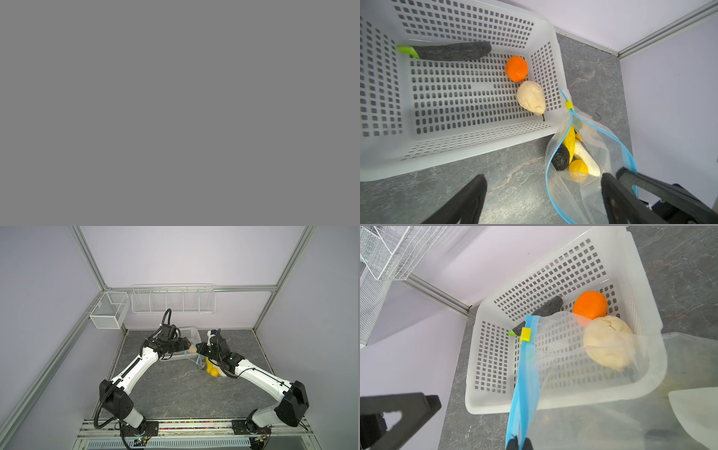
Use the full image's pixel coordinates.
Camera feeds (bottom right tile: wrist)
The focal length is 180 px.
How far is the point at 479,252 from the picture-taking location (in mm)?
528

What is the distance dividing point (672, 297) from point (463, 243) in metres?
0.500

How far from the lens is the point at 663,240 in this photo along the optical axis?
0.352 metres

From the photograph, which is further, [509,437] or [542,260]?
[542,260]

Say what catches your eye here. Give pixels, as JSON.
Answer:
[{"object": "thin light-blue zipper strip", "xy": [525, 368]}]

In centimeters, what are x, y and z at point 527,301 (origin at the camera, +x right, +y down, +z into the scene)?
(-3.0, -8.3, 44.8)

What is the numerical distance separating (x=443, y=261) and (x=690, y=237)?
601 millimetres

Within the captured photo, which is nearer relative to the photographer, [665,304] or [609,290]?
[665,304]

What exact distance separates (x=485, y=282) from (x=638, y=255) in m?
0.502

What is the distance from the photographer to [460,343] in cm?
75.1

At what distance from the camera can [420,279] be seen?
641 mm

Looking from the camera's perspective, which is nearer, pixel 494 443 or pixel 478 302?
pixel 494 443

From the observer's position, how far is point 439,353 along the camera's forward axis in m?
0.670

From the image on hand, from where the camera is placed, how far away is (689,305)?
0.962 feet

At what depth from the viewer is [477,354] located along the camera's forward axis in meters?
0.424

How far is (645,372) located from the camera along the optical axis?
0.208 metres

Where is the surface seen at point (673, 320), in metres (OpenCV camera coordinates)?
(0.195, -0.023, 0.297)

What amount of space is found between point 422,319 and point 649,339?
705 mm
